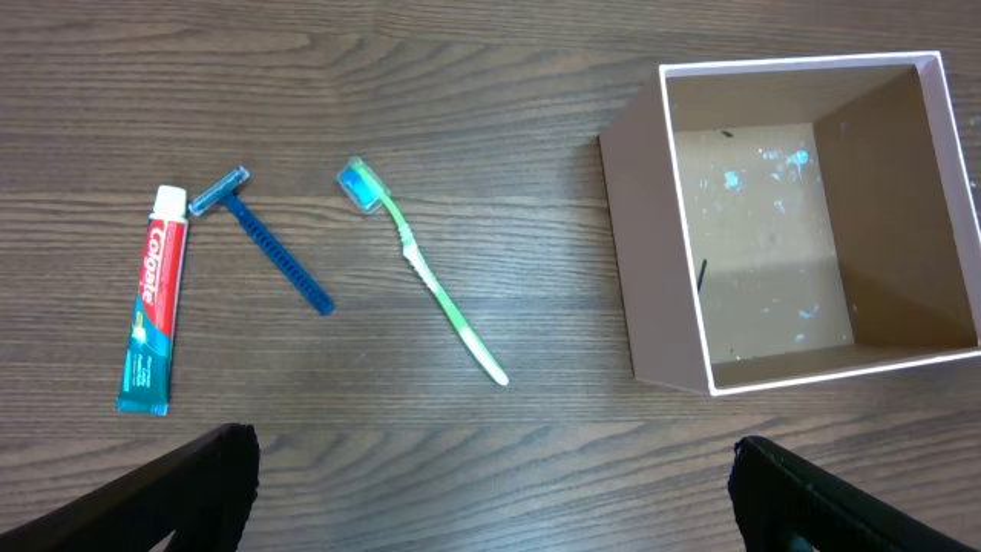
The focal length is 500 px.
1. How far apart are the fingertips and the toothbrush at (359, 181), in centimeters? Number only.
28.0
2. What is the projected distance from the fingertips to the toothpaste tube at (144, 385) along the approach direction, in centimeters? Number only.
17.7
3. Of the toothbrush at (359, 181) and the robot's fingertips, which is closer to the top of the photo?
the toothbrush at (359, 181)
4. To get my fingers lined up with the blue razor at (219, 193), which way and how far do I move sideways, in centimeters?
left by 17.8
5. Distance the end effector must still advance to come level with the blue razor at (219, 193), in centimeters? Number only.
24.4
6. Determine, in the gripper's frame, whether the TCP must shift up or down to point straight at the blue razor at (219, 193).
down
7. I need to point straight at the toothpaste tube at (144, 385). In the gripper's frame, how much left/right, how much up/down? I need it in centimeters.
left by 21.8, down by 12.5
